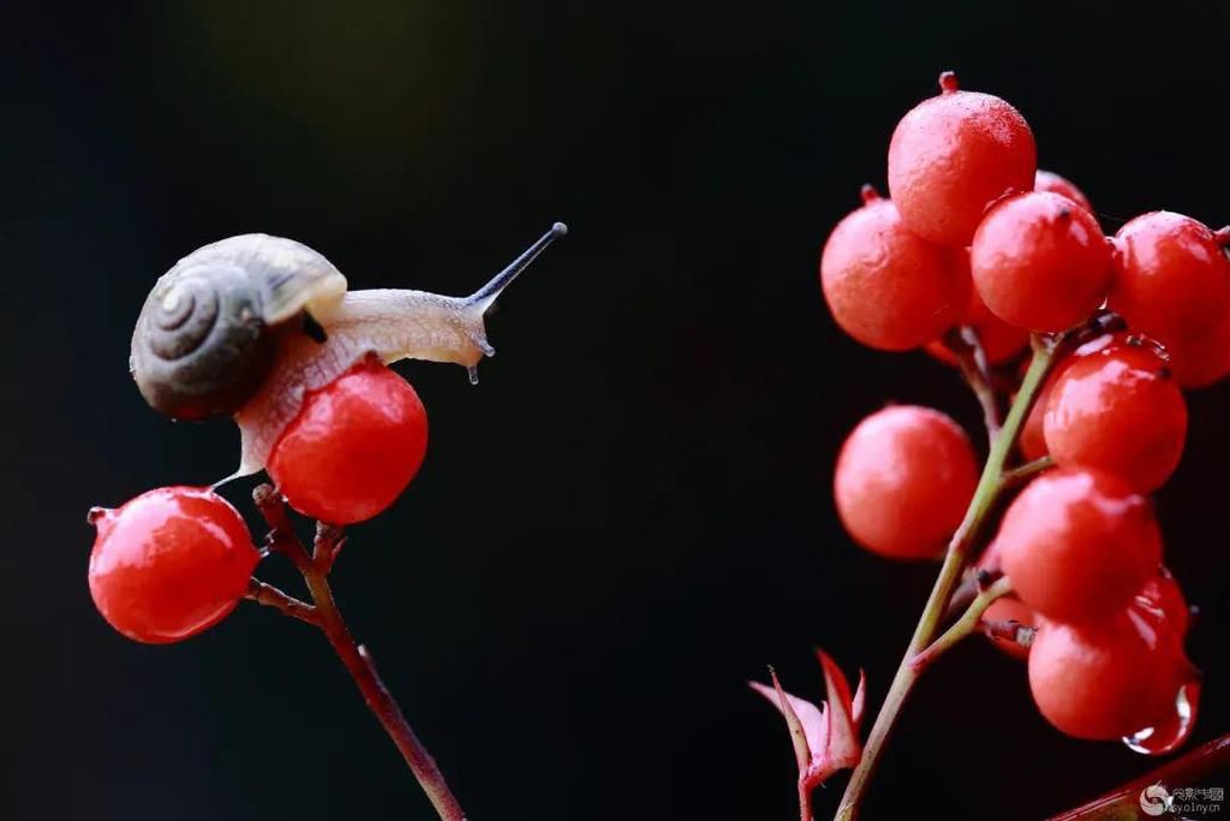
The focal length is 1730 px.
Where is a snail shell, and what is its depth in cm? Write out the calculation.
Location: (225, 322)
Edge pixels: (142, 394), (306, 247)
Apparent size = sqrt((306 - 142)^2 + (394 - 247)^2) = 220 px
Actual size ≈ 1.1 cm
Distance from the camera = focal length * actual size / apparent size = 1730 * 1.1 / 220 = 8.7 cm
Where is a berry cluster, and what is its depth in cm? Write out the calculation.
Location: (1062, 422)
Edge pixels: (949, 72), (1140, 748)
Apparent size = sqrt((1140 - 949)^2 + (748 - 72)^2) = 702 px
Actual size ≈ 3.3 cm
Distance from the camera = focal length * actual size / apparent size = 1730 * 3.3 / 702 = 8.1 cm
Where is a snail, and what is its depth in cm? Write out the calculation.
Location: (288, 334)
Edge pixels: (130, 360), (565, 230)
Apparent size = sqrt((565 - 130)^2 + (360 - 230)^2) = 454 px
Actual size ≈ 2.2 cm
Distance from the camera = focal length * actual size / apparent size = 1730 * 2.2 / 454 = 8.4 cm
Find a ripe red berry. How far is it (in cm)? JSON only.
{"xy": [957, 161], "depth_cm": 8.3}
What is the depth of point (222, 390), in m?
0.083
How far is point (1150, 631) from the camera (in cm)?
7.9
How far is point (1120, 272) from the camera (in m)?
0.081
